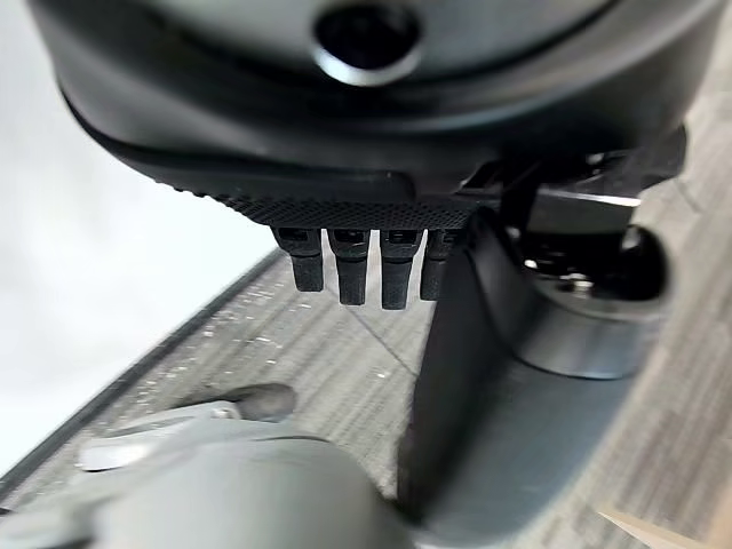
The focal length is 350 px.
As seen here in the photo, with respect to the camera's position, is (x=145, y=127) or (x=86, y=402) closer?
(x=145, y=127)

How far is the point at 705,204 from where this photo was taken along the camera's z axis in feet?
3.381

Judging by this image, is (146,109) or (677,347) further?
(677,347)

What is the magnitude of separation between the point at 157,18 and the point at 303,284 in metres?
0.127

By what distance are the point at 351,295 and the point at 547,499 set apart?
0.382 feet

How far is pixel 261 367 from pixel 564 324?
55.1 centimetres

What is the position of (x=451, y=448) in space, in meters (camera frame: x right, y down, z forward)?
(0.014, 0.032, 0.069)

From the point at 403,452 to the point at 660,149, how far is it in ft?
0.258

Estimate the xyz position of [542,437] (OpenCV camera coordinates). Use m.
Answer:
(0.028, 0.026, 0.060)

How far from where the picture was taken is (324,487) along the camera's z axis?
10.0 cm

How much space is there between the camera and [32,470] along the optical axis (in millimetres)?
460

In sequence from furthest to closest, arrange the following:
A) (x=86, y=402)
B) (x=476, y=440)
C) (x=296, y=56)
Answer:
(x=86, y=402), (x=476, y=440), (x=296, y=56)

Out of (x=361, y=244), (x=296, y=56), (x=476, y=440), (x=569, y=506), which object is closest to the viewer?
(x=296, y=56)

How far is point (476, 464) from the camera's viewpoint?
6.8cm

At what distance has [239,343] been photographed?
1.761 ft

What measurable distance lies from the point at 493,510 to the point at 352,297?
114 mm

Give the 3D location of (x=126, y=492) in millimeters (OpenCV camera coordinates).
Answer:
(-88, 70, 119)

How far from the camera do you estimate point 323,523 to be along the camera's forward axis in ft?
0.301

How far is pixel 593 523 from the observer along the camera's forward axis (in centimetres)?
70.8

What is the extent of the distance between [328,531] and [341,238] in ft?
0.284

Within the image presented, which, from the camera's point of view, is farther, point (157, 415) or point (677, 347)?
point (677, 347)

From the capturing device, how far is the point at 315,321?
57.9 centimetres

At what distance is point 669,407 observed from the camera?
2.734 ft
